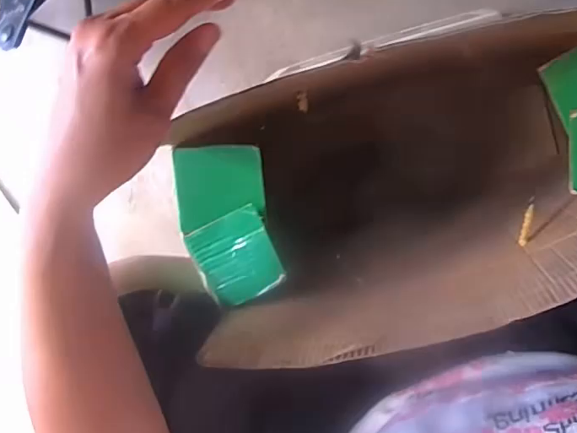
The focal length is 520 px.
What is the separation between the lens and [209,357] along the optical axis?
0.33 metres

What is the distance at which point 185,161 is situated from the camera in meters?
0.40

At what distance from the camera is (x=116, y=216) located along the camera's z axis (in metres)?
0.82

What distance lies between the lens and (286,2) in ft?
2.31

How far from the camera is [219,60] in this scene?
29.76 inches

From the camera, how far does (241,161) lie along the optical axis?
39.4 centimetres

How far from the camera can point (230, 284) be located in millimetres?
400

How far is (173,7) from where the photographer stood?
23.5 cm
